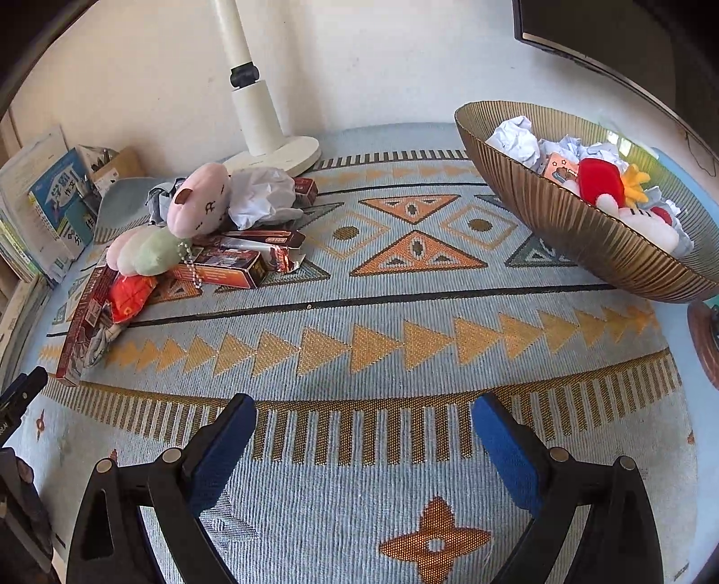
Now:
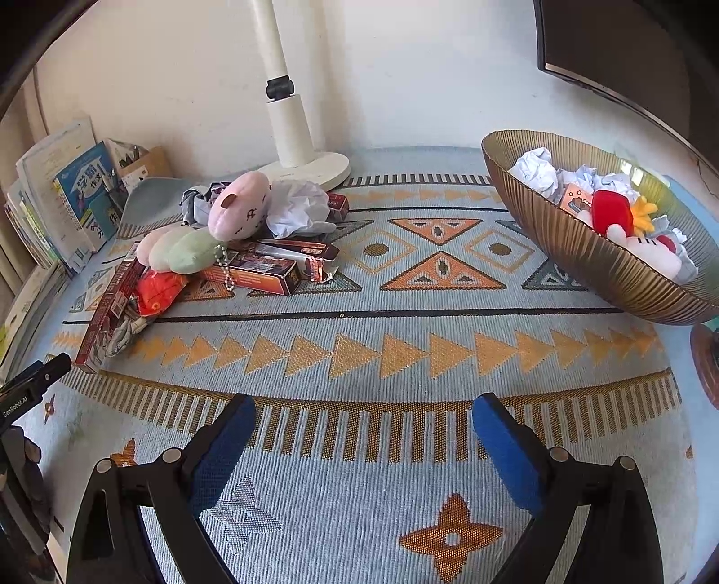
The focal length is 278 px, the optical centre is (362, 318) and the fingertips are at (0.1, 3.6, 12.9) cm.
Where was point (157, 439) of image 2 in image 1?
[136, 448]
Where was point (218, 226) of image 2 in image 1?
[176, 223]
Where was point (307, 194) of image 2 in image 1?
[268, 181]
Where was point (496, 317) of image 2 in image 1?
[477, 299]
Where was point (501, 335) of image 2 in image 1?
[483, 319]
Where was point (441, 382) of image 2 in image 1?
[418, 375]
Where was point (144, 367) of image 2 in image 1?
[120, 375]
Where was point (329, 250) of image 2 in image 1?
[294, 237]
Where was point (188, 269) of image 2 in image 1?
[154, 270]
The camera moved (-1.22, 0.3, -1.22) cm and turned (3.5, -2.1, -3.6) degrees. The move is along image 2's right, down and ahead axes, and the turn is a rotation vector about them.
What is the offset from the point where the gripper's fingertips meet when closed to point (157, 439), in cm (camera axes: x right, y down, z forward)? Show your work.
In image 1: (136, 448)
Lens distortion: too large to triangulate
Depth ≈ 13.0 cm
Right of the camera ≈ -13.2 cm
Down from the camera ≈ 7.8 cm
Offset = (right, down, depth) - fingertips = (-13.2, 7.8, 13.0) - (0.1, 3.6, 12.9) = (-13.3, 4.2, 0.1) cm
Between the fingers? no
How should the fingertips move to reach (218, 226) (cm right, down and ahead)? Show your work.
In image 1: (176, 223)
Lens distortion: too large to triangulate
Depth ≈ 15.6 cm
Right of the camera ≈ -9.4 cm
Down from the camera ≈ -6.0 cm
Offset = (right, down, depth) - fingertips = (-9.4, -6.0, 15.6) - (0.1, 3.6, 12.9) = (-9.5, -9.6, 2.7) cm
Between the fingers? no
